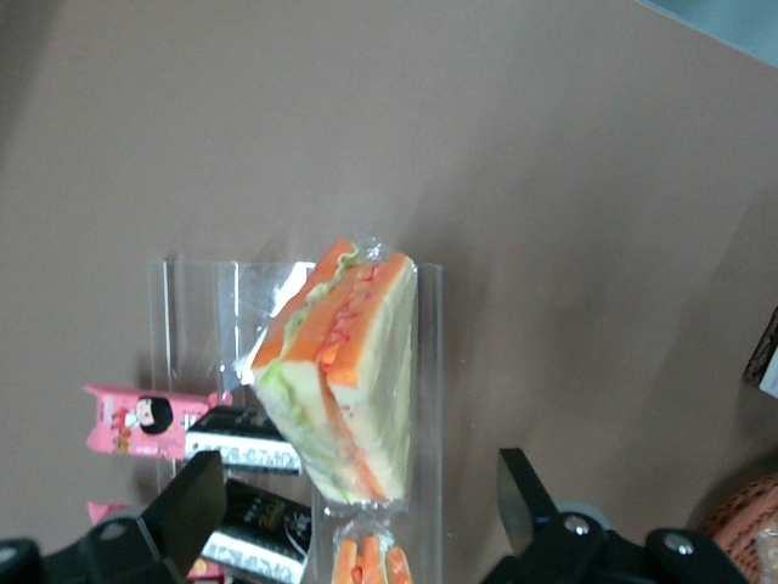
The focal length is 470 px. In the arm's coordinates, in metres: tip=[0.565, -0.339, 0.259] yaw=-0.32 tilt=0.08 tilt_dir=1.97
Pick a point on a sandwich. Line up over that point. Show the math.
Sandwich: at (331, 364)
Spot straight below the gripper: (374, 421)
Offset right in the image ≈ -0.013 m
Offset up in the image ≈ 0.027 m
Image right, in the arm's axes = (cos(yaw), sin(yaw)) = (cos(-0.32), sin(-0.32)) = (0.949, -0.315)
Image up, in the arm's axes = (-sin(yaw), cos(yaw)) = (0.315, 0.949)
Move = offset right × image right + offset up × image up = -0.013 × (0.949, -0.315) + 0.027 × (0.315, 0.949) = (-0.004, 0.030) m
Target = tip + move = (0.565, -0.339) + (-0.004, 0.030) = (0.561, -0.309) m
Distance to move = √((-0.004)² + 0.030²) = 0.030 m
Lined up to begin with (within 0.02 m)? 0.030 ≥ 0.02, so no
